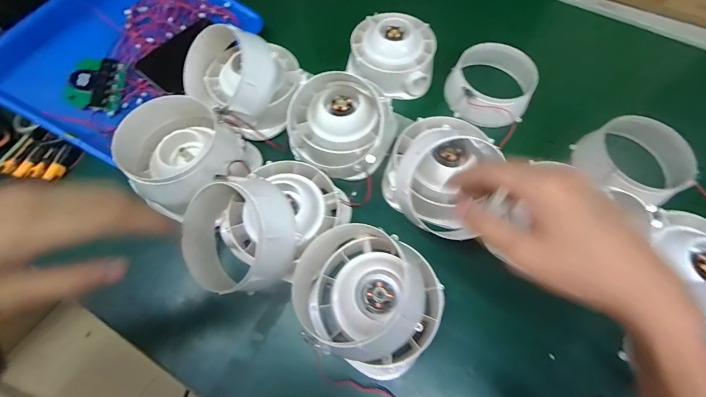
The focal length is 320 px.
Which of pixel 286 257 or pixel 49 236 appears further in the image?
pixel 286 257

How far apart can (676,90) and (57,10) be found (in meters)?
1.08

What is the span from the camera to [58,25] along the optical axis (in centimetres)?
45.0

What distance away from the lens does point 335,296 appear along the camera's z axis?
0.33m

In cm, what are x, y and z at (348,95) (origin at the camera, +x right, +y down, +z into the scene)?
(-0.5, -13.2, 40.8)

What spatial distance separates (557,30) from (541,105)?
15.9 cm

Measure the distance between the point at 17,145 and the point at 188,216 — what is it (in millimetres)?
310

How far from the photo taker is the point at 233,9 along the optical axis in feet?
1.73

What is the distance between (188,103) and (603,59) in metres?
0.79

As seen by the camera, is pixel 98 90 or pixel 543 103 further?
pixel 543 103

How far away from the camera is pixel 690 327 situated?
178 millimetres

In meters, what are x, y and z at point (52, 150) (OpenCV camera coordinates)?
(-0.410, -0.065, 0.433)

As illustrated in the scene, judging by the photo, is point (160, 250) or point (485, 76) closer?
point (160, 250)

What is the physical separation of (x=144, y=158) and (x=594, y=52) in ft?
2.76

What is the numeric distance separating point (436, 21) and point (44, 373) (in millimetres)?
1429

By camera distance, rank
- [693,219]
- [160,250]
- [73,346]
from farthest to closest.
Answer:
[73,346] → [693,219] → [160,250]

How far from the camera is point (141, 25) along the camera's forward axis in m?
0.49

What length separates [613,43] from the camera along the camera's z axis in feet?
2.07

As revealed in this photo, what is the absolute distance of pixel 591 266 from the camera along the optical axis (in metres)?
0.18

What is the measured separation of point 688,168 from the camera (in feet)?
1.27

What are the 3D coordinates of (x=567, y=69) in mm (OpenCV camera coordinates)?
(464, -279, 685)

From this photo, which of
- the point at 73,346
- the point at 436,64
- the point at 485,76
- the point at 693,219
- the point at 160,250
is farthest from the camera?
the point at 73,346

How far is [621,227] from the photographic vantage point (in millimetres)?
184
